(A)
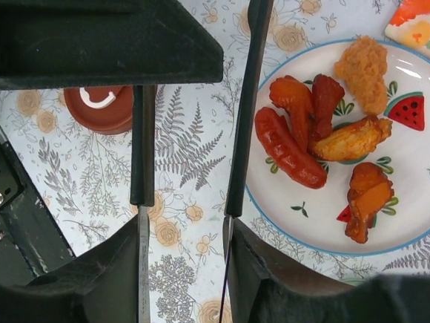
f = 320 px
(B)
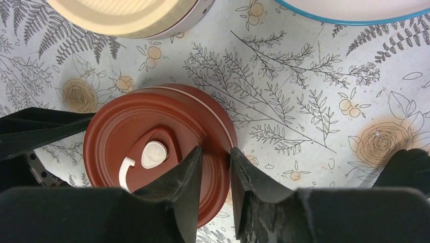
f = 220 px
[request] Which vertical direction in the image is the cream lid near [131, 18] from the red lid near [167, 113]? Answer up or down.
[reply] up
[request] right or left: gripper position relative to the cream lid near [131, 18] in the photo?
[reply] right
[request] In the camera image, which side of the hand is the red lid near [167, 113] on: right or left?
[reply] left
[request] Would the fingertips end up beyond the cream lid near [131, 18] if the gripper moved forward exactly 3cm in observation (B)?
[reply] no
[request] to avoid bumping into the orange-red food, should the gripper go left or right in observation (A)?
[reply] left
